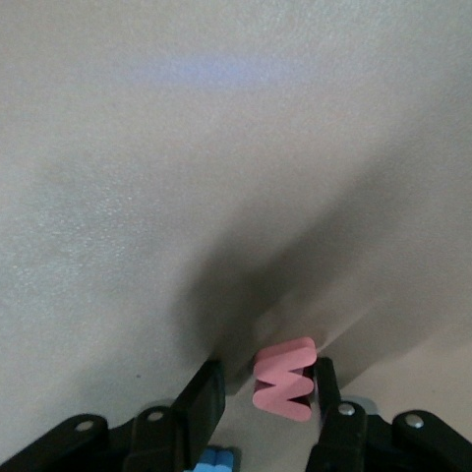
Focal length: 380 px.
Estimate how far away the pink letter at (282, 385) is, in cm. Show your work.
True size ≈ 3.1 cm
Edge pixels: (279, 415), (287, 341)
Apparent size = √((287 - 279)² + (415 - 341)²) = 74 px
Distance = focal length × true size / apparent size = 380 × 3.1 / 74 = 15.9 cm
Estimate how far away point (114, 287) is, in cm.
14.1
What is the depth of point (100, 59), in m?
0.116
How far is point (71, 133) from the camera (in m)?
0.122
